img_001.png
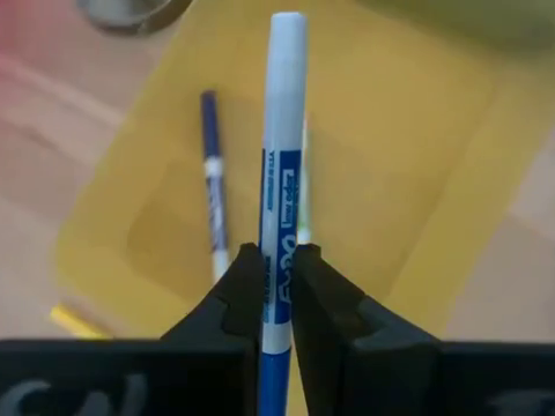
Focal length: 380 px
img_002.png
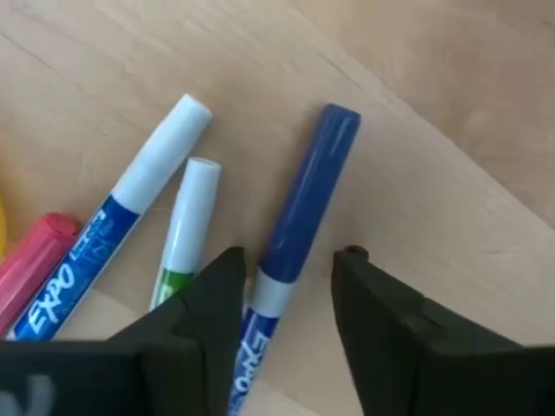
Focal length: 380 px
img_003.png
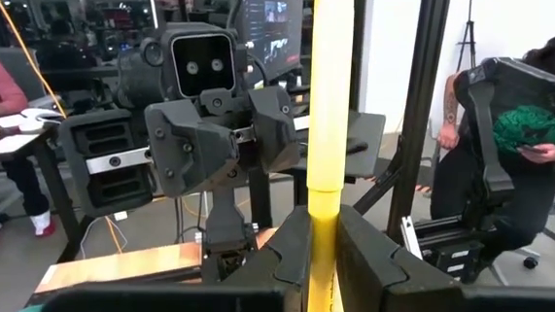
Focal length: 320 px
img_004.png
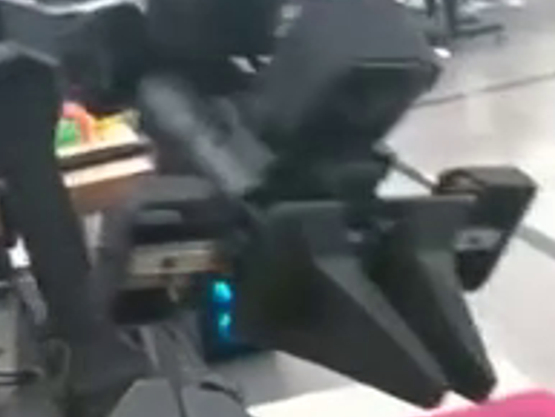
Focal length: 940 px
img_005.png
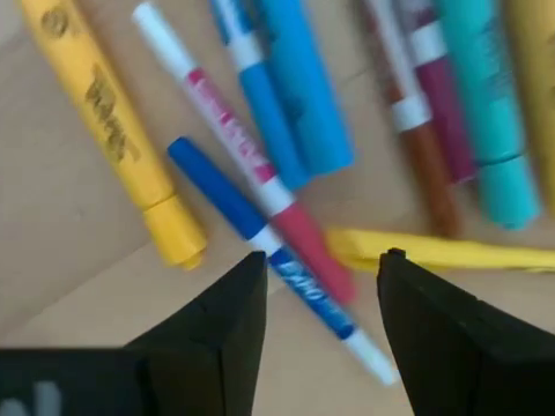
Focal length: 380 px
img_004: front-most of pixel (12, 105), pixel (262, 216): Pixel (262, 216).
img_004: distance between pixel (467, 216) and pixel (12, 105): 0.380 m.
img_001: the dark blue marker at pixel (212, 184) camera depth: 0.246 m.
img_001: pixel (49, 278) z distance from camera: 0.251 m.
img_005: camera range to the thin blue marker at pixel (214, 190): 0.152 m.
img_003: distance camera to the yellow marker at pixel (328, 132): 0.093 m.
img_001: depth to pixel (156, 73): 0.261 m.
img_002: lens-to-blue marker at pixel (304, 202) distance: 0.101 m.
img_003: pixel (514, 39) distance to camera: 2.831 m.
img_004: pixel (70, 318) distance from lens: 0.702 m.
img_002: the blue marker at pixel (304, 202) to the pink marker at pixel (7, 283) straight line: 0.084 m.
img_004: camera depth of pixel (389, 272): 0.374 m.
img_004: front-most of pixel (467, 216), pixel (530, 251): Pixel (467, 216).
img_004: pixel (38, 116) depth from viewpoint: 0.678 m.
